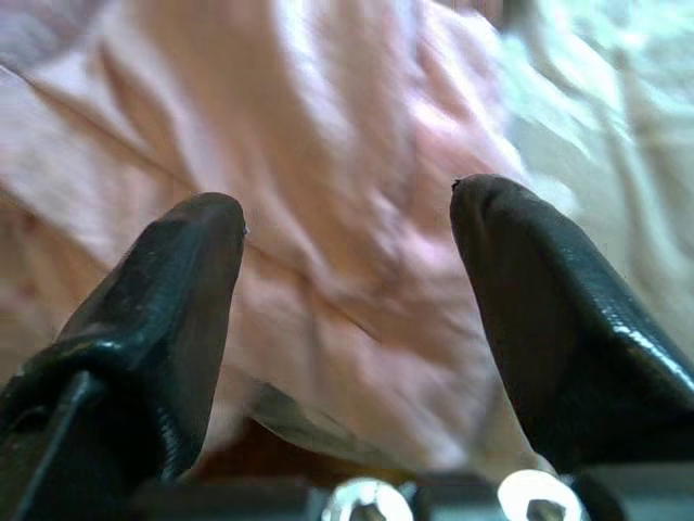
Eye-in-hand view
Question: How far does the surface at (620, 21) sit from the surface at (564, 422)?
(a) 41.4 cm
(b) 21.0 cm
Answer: (b) 21.0 cm

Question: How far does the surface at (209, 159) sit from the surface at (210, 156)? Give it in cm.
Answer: 0.1 cm.

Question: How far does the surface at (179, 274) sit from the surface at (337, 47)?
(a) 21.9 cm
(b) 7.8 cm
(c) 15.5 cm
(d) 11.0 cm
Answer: (d) 11.0 cm

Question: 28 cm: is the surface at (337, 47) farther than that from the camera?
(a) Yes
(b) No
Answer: (b) No

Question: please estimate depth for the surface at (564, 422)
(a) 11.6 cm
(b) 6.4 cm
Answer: (b) 6.4 cm

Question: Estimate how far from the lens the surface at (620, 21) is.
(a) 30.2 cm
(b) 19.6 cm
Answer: (b) 19.6 cm

